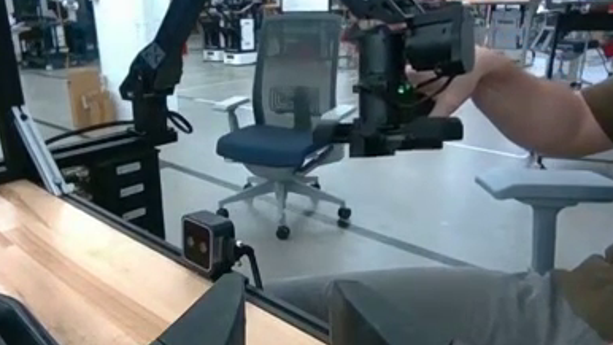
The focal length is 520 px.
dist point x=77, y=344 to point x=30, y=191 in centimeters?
36.9
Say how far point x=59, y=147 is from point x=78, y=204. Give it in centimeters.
20.6
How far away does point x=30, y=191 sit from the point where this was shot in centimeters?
64.1
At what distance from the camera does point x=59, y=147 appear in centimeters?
76.1
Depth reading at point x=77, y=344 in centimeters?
34.7
